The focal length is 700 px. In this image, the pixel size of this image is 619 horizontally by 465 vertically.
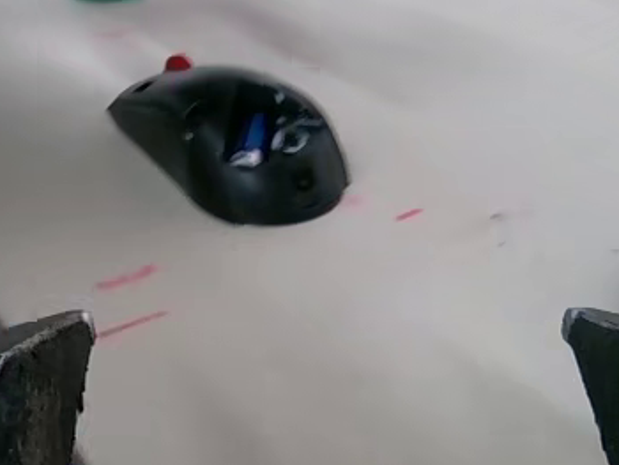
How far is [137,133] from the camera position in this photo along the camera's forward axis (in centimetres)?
27.5

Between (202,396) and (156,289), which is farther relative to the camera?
(156,289)

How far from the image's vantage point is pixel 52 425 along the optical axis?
0.080 m

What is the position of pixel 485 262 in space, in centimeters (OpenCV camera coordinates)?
(5.6, 1.0, 22.8)

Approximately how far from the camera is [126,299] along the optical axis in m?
0.203

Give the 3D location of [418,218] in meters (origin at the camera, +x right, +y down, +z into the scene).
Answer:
(0.038, -0.005, 0.249)

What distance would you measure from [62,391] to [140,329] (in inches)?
4.22

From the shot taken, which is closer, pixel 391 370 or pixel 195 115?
pixel 391 370

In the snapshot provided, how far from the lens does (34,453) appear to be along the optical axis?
0.074 m

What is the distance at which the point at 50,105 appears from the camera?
309mm

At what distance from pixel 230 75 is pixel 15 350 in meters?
0.207

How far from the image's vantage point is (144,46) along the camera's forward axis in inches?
14.72

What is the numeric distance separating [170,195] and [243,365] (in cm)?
9.3

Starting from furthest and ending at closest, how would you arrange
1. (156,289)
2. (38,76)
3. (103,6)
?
(103,6)
(38,76)
(156,289)

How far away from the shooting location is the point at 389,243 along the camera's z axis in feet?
0.773

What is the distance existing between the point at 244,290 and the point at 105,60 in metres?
0.197

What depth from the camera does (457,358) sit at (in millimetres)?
189

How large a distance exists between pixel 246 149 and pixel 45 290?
81 mm

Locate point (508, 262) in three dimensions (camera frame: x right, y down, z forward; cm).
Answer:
(6.4, 1.0, 22.9)

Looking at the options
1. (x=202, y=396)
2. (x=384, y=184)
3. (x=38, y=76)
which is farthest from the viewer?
(x=38, y=76)

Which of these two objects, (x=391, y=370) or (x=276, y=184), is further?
(x=276, y=184)

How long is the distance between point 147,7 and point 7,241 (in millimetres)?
252

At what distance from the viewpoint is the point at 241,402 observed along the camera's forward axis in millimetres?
171
